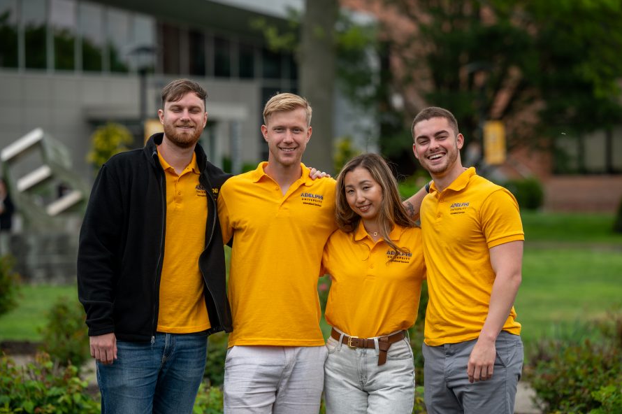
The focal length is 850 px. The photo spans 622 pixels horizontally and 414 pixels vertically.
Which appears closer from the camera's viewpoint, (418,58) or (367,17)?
(418,58)

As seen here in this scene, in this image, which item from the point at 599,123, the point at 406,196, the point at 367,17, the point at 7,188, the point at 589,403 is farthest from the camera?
the point at 367,17

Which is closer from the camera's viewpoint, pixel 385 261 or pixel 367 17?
pixel 385 261

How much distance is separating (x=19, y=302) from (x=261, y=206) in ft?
33.8

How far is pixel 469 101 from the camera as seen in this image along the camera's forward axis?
3050 centimetres

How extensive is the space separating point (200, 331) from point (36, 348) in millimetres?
5891

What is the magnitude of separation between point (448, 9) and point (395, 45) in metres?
2.45

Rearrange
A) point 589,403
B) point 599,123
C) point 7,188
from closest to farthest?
1. point 589,403
2. point 7,188
3. point 599,123

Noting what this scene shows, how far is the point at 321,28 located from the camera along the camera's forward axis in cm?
1956

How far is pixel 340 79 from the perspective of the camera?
34.1 metres

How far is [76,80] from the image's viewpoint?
3758 cm

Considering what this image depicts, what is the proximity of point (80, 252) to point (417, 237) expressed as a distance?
1580 mm

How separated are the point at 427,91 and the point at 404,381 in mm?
28891

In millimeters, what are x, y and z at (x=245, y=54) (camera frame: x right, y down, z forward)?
(-3193, -7465, 41753)

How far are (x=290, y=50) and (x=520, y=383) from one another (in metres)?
33.1

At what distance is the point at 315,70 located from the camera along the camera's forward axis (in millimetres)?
19925

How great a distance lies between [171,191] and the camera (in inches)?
157

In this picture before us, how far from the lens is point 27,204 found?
18605mm

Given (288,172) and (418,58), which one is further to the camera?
(418,58)

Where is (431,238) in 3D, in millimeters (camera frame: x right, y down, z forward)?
(554, 143, 3902)

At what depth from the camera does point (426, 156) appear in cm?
392

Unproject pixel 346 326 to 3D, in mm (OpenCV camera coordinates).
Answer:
(167, 565, 4028)

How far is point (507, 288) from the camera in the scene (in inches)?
143
